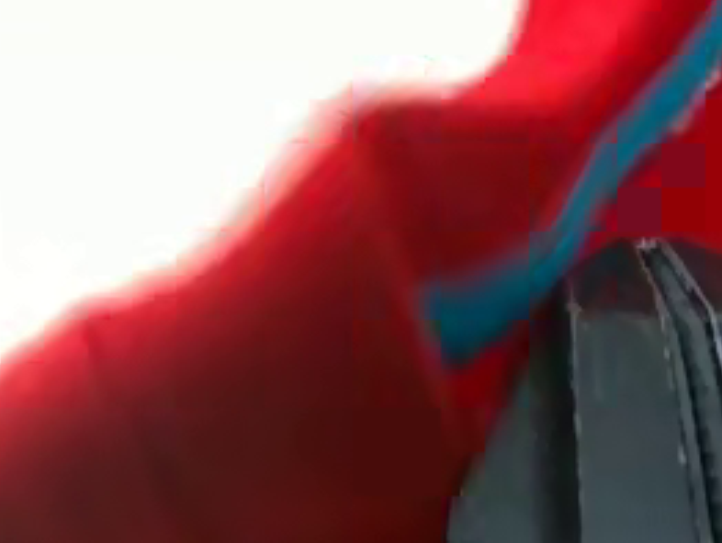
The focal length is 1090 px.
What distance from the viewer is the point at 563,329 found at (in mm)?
72

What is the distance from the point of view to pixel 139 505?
2.91 inches

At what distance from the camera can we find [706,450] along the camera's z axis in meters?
0.064

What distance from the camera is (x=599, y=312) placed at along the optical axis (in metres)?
0.072

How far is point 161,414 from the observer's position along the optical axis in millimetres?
73

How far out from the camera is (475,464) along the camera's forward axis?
0.067 m

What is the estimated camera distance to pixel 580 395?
0.220ft
